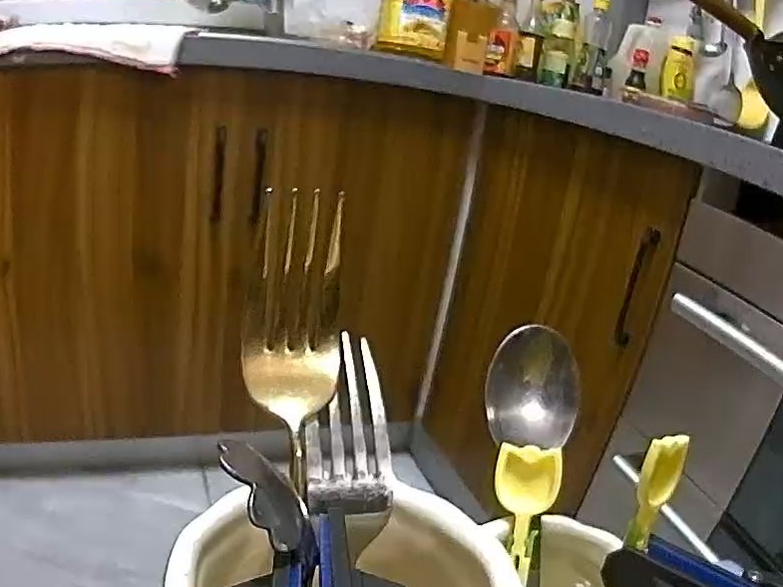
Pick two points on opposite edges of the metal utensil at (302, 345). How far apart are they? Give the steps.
Actual span ≈ 2.5 cm
Opposite edges: (241, 342), (337, 347)
Span in the image = √((337 − 241)² + (347 − 342)²) = 96 px
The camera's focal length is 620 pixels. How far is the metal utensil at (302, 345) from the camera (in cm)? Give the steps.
Depth = focal length × actual span / span in the image = 620 × 2.5 / 96 = 16.1 cm
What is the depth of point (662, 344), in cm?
63.4
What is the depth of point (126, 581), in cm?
92.1
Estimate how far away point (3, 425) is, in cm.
100.5
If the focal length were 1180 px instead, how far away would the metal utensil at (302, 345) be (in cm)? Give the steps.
Depth = focal length × actual span / span in the image = 1180 × 2.5 / 96 = 30.7 cm
